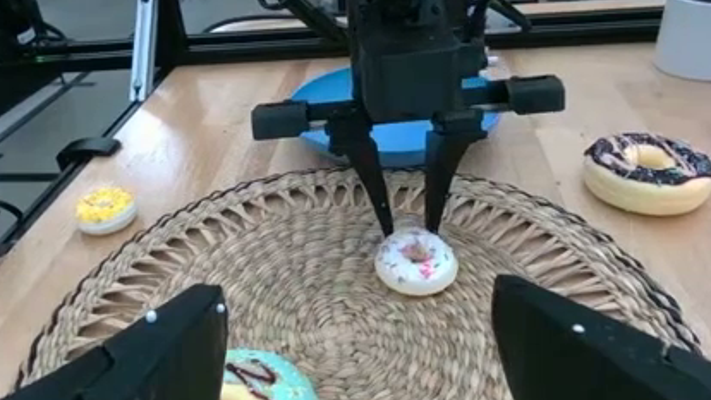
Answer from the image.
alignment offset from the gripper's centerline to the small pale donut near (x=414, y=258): right 5.0 centimeters; down 9.0 centimeters
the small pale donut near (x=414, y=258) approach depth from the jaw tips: 20.8 centimeters
